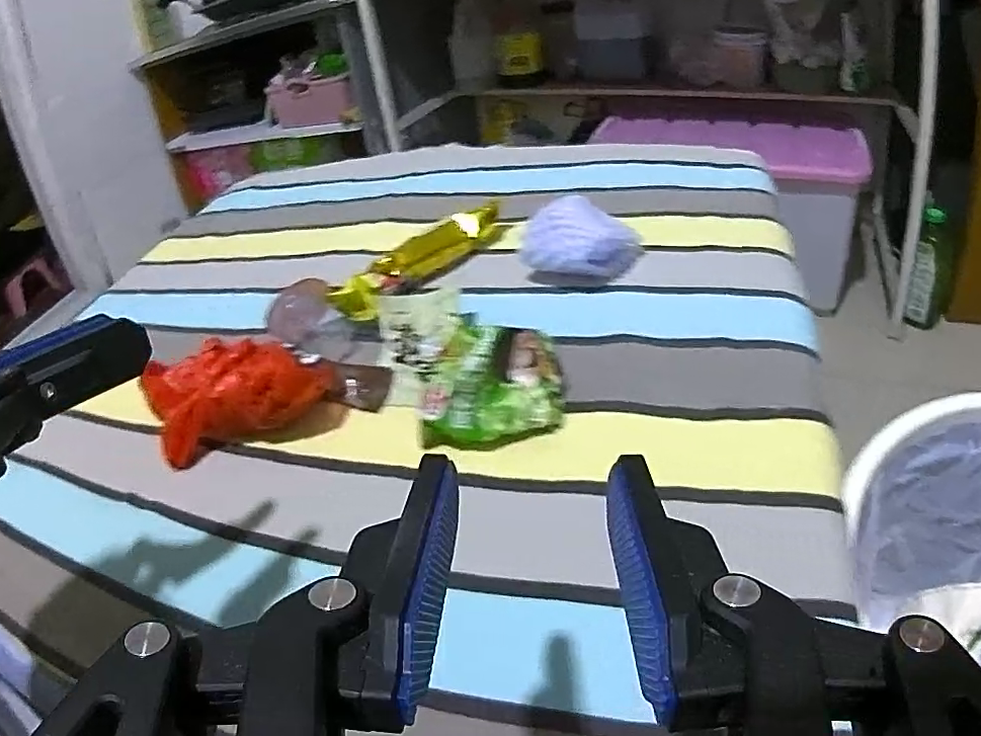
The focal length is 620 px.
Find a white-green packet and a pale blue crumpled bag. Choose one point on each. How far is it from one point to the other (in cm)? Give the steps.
White-green packet: pixel (415, 333), depth ≈ 35.2 cm
Pale blue crumpled bag: pixel (581, 236), depth ≈ 36.4 cm
Difference across the image ≈ 11.1 cm
Depth difference = 36.4 − 35.2 = 1.2 cm
Straight-line distance = √(difference across the image² + depth difference²) = √(11.1² + 1.2²) = 11.2 cm
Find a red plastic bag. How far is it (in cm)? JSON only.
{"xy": [239, 395], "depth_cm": 28.6}
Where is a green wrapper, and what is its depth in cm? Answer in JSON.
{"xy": [495, 398], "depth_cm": 28.9}
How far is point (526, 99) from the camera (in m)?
1.431
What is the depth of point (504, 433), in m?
0.284
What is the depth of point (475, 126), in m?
1.495
